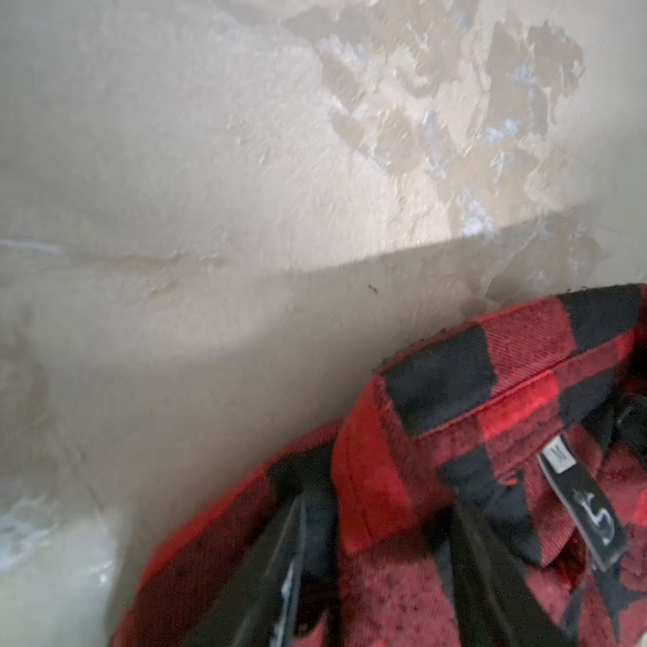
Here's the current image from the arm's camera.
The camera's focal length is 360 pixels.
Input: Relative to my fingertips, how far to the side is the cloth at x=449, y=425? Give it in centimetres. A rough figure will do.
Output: Should be 2 centimetres to the right.
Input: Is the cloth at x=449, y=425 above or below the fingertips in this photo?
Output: In the photo, the cloth at x=449, y=425 is above the fingertips.
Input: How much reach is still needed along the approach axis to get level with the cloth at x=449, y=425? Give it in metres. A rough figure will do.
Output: Estimated 0.02 metres.
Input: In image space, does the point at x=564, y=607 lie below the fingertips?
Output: Yes.
